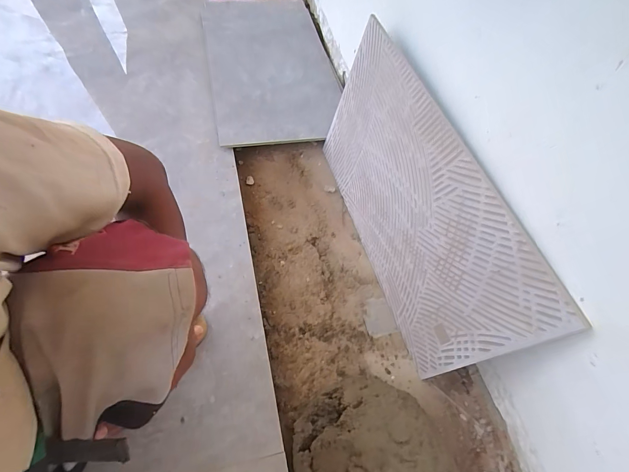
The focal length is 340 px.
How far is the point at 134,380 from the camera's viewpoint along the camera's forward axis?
288mm

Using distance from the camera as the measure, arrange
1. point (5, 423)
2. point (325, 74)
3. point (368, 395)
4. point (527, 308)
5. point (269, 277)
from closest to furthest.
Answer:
point (5, 423), point (527, 308), point (368, 395), point (269, 277), point (325, 74)

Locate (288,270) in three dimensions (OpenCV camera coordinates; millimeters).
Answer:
(-59, 75, 774)

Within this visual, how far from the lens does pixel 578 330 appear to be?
389mm

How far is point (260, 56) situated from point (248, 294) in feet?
2.331

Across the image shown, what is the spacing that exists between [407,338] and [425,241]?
0.726 ft

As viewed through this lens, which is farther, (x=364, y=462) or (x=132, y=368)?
(x=364, y=462)

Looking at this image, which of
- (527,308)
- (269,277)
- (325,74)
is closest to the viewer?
(527,308)

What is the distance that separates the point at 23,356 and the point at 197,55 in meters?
0.925

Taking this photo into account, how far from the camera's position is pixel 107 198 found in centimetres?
29.2

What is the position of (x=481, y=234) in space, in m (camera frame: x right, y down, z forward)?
(0.231, -0.003, 0.488)

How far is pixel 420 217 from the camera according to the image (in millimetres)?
600

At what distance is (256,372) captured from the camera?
2.038ft

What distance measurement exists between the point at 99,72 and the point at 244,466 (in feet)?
3.663

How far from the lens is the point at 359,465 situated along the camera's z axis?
1.669ft

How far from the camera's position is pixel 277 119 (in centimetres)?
90.3

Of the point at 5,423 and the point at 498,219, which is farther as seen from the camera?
the point at 498,219

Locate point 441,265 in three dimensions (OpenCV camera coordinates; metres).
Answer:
(0.206, 0.047, 0.573)

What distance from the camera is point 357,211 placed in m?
0.813

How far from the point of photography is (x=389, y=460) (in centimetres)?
50.5

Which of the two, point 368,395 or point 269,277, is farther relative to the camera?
point 269,277

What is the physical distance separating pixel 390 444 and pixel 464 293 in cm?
24.7

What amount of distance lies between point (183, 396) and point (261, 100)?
0.734 metres
